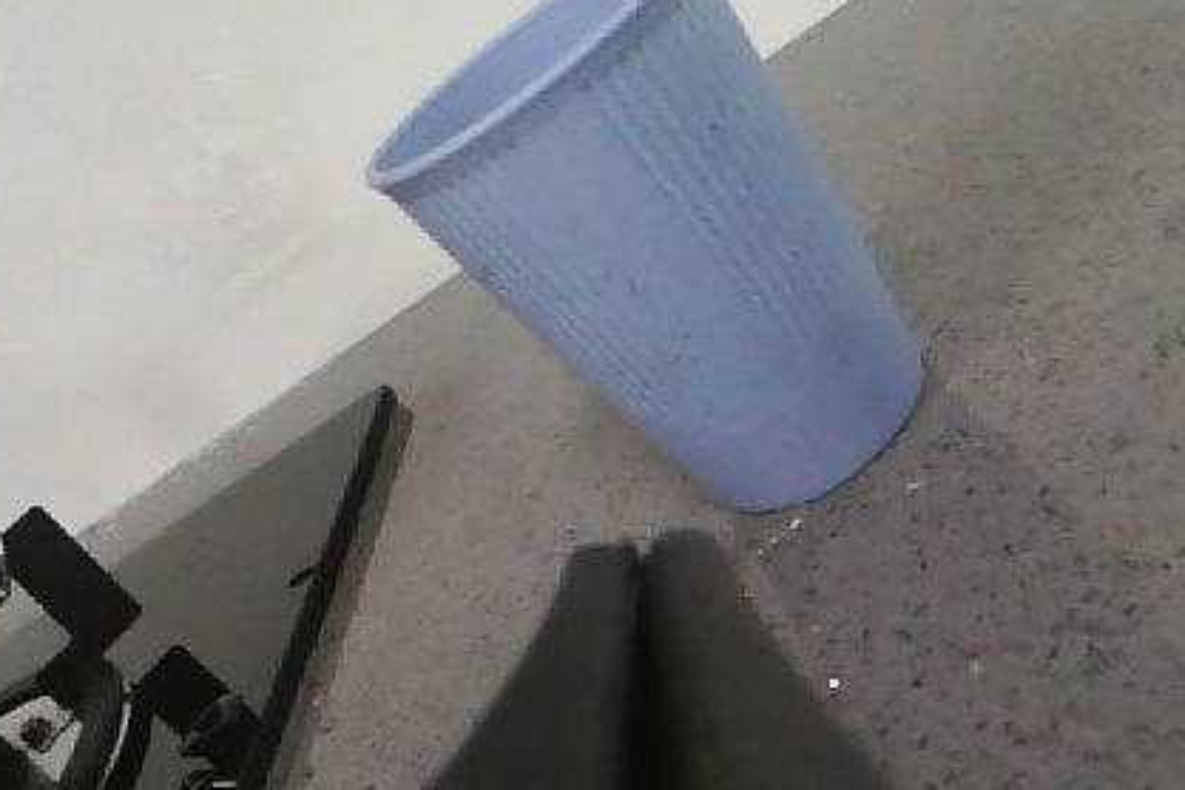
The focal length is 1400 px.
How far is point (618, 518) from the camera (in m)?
0.342
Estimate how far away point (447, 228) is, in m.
0.268
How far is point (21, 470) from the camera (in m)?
0.642
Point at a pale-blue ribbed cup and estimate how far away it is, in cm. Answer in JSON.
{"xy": [609, 166], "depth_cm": 25.1}
